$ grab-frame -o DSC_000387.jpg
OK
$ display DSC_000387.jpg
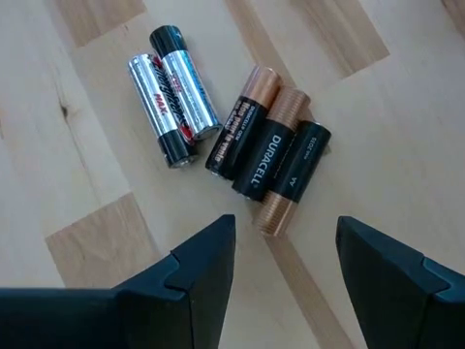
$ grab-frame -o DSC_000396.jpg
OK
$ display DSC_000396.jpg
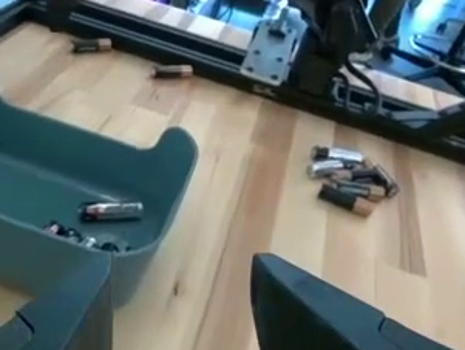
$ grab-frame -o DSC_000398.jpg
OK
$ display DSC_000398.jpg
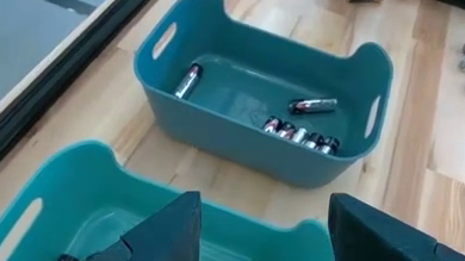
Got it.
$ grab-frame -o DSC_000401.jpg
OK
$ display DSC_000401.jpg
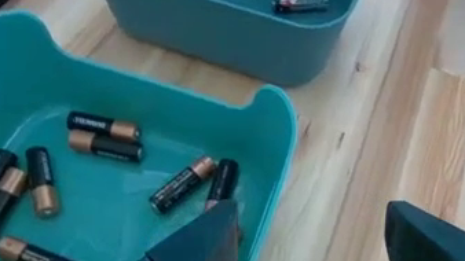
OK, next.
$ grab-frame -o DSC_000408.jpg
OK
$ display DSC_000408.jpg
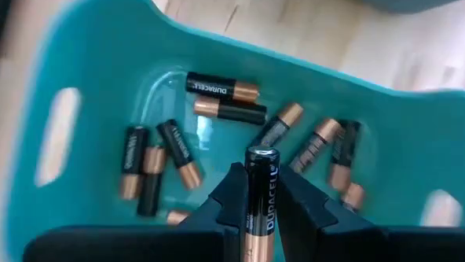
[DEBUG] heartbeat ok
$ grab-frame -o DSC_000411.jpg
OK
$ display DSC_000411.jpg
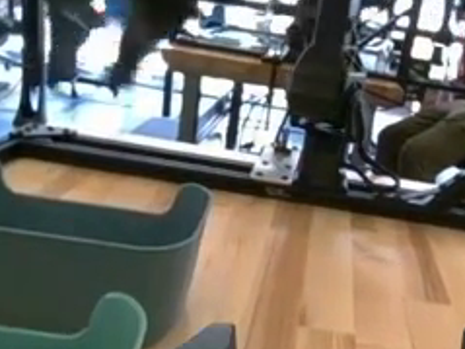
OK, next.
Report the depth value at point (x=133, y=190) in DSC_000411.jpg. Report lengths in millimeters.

735 millimeters

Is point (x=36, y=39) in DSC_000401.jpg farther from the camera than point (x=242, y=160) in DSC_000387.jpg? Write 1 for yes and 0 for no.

1

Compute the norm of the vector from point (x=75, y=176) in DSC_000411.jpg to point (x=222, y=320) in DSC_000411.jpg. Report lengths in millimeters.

355 millimeters

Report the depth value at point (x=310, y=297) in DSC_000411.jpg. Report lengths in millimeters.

515 millimeters

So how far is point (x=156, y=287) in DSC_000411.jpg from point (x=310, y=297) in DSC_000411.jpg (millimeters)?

170 millimeters

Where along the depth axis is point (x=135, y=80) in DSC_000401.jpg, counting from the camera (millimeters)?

297 millimeters

